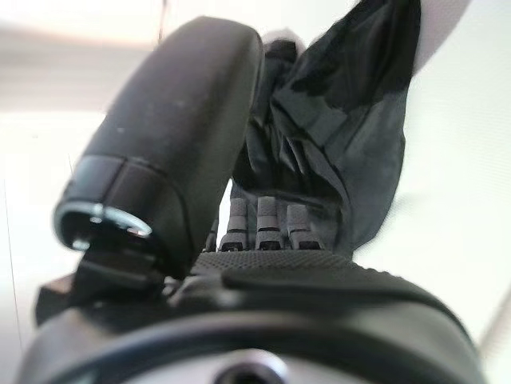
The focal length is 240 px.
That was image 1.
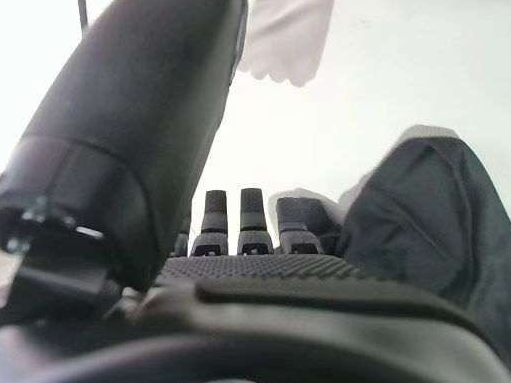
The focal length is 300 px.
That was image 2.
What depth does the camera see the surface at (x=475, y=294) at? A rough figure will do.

The camera sees the surface at (x=475, y=294) at a depth of 31cm.

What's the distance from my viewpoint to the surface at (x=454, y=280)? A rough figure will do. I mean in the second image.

Relative to the camera, the surface at (x=454, y=280) sits at a depth of 32cm.

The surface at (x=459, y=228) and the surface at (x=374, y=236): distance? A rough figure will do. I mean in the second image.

distance from the surface at (x=459, y=228) to the surface at (x=374, y=236) is roughly 7cm

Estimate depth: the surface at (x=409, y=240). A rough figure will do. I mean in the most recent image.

The surface at (x=409, y=240) appears at a camera distance of 33cm.

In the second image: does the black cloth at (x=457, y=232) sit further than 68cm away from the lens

no

